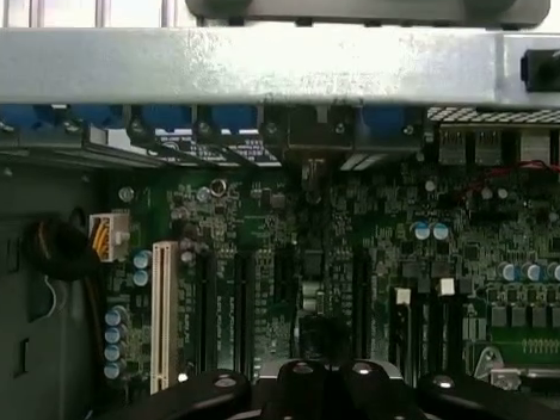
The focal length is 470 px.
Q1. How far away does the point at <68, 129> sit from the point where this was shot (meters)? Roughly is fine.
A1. 0.15

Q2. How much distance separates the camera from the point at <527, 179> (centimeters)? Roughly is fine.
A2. 24

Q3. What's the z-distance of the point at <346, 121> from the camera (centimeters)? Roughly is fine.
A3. 14

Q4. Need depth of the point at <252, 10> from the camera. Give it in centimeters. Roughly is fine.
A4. 27

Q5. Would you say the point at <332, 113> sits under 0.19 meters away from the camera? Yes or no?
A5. Yes

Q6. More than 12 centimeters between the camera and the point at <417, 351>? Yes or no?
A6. Yes

